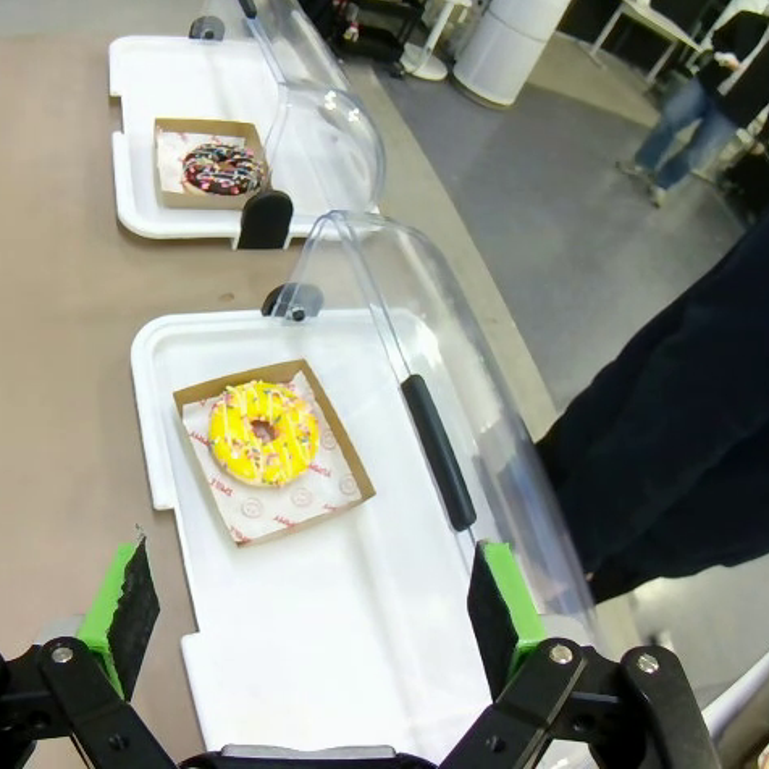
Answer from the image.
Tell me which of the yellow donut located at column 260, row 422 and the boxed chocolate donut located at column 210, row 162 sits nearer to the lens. The yellow donut.
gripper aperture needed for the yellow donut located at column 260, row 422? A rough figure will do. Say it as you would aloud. Four inches.
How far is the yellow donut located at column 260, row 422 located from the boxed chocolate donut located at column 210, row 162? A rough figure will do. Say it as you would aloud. Thirteen inches.
